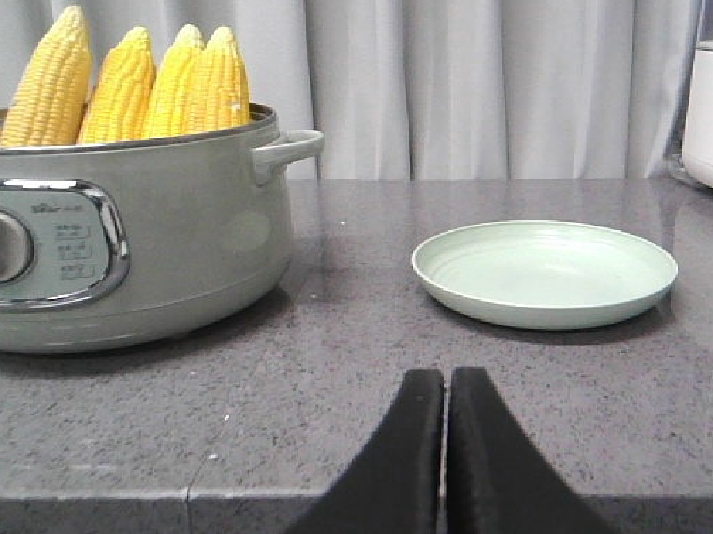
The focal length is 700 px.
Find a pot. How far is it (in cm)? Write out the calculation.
Pixel: (132, 242)
Edges: (142, 139), (175, 334)
Apparent span = √((175 − 142)² + (334 − 139)²) = 198 px
True span ≈ 12.2 cm
Distance = focal length × true span / apparent span = 700 × 12.2 / 198 = 43.1 cm
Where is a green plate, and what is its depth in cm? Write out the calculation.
Pixel: (543, 274)
Edges: (413, 269), (674, 280)
Apparent span = √((674 − 413)² + (280 − 269)²) = 261 px
True span ≈ 19.0 cm
Distance = focal length × true span / apparent span = 700 × 19.0 / 261 = 51.0 cm
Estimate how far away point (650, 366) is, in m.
0.43
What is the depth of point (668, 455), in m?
0.34
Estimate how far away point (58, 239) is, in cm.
38.9
